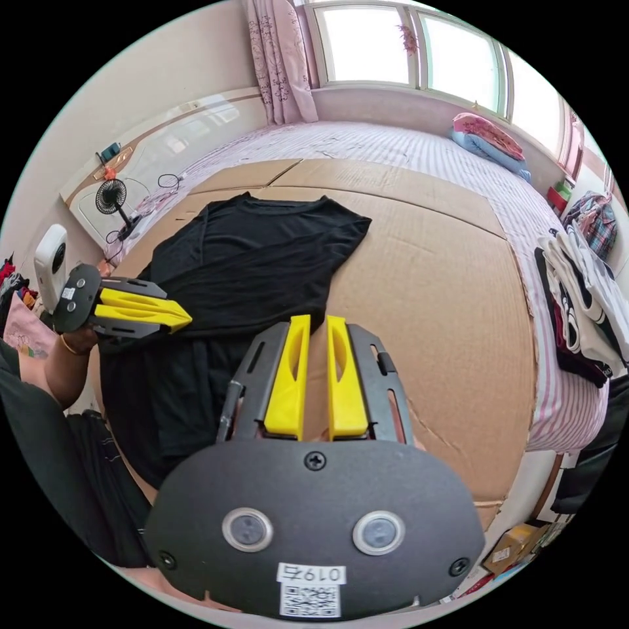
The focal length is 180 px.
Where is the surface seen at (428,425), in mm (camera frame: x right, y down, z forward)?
(140, 135, 183)

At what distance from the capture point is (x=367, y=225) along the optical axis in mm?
348

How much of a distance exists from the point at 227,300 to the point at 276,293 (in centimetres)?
9.3

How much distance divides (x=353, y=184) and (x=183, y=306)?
0.562m

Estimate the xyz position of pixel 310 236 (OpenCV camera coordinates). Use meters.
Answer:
(-0.013, -0.165, 0.355)

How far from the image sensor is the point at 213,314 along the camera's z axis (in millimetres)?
284

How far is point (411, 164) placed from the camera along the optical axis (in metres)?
0.603

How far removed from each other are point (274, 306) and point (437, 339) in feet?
0.816

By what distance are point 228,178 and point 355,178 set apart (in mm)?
634

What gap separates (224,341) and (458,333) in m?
0.360

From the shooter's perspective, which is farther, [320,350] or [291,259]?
[291,259]

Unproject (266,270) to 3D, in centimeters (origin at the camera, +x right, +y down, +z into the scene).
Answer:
(-9.2, -8.5, 32.1)

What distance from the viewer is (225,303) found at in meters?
0.296

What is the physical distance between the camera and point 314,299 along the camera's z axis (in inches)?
10.39

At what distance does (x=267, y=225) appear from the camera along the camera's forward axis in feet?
1.317

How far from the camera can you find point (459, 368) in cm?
20.9

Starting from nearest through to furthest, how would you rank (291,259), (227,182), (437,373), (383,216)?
1. (437,373)
2. (291,259)
3. (383,216)
4. (227,182)

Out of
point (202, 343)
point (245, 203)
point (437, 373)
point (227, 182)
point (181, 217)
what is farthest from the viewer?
point (227, 182)

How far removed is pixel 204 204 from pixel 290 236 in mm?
547

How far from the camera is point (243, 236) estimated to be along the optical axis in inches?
15.39

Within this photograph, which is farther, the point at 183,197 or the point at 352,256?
the point at 183,197

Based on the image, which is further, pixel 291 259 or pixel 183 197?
pixel 183 197

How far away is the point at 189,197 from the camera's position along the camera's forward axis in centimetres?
69.2
